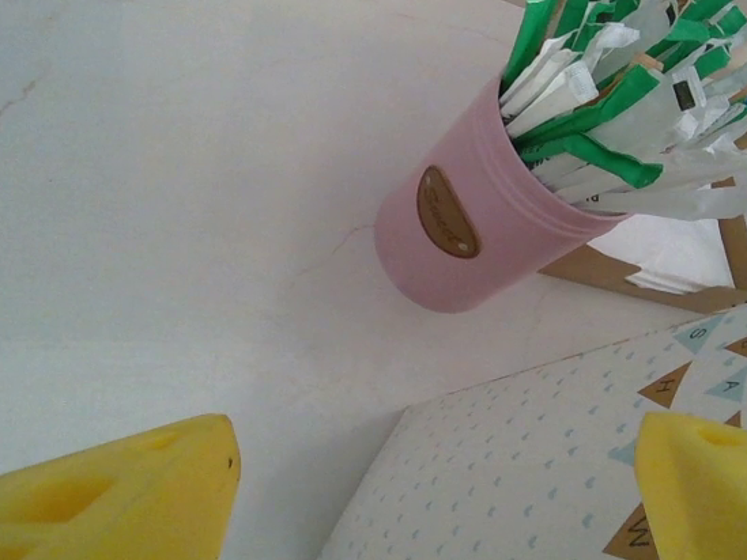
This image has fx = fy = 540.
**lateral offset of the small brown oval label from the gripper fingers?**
0.8 cm right.

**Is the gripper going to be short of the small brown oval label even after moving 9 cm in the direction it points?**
Yes.

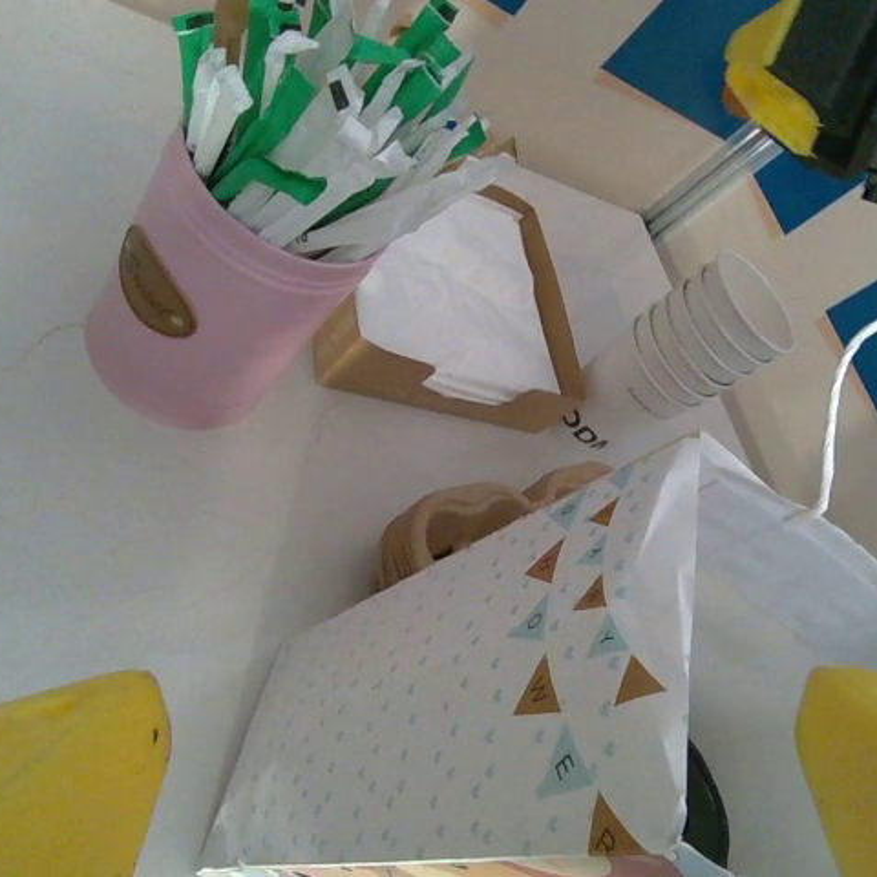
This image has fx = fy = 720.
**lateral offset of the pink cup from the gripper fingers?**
12.3 cm left.

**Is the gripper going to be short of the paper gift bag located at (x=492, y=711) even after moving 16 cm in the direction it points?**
No.

